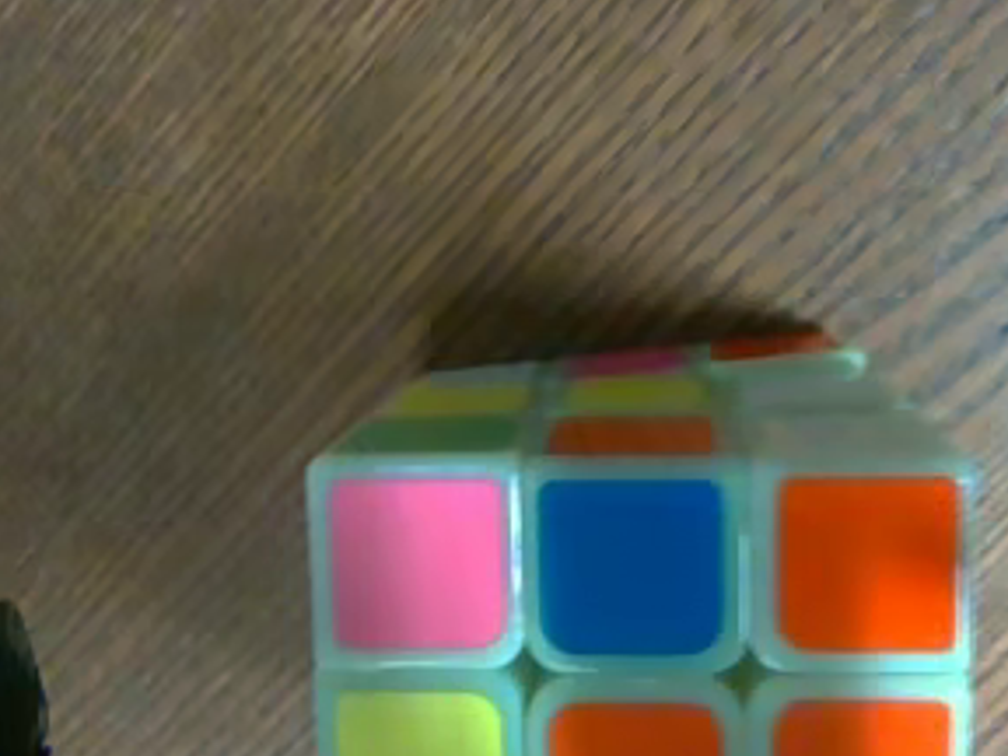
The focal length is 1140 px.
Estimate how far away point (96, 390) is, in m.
0.16
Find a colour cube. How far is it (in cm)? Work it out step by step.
Location: (642, 537)
Edges: (313, 610), (971, 606)
Apparent size = sqrt((971 - 313)^2 + (610 - 606)^2) = 658 px
True size: about 5.5 cm
Depth = focal length * true size / apparent size = 1140 * 5.5 / 658 = 9.5 cm
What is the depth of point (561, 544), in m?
0.10
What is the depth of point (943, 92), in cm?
14.6
